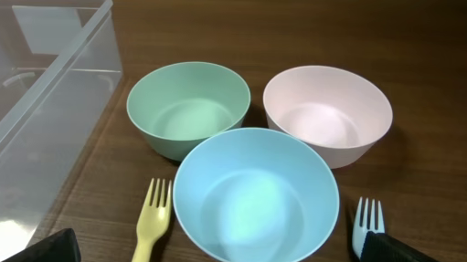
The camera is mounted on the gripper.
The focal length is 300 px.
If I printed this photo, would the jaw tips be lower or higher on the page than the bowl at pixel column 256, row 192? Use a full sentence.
In the photo, the jaw tips appear lower than the bowl at pixel column 256, row 192.
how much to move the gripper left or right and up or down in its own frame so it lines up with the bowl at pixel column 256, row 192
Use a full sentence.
It's 2.4cm to the right and 8.4cm down in the gripper's frame.
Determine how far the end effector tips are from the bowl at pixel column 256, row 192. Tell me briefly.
roughly 17.2cm
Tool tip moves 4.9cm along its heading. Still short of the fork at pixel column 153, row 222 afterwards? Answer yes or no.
Yes.
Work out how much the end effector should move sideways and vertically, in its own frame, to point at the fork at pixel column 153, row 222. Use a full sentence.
It's 6.2cm to the left and 9.2cm down in the gripper's frame.
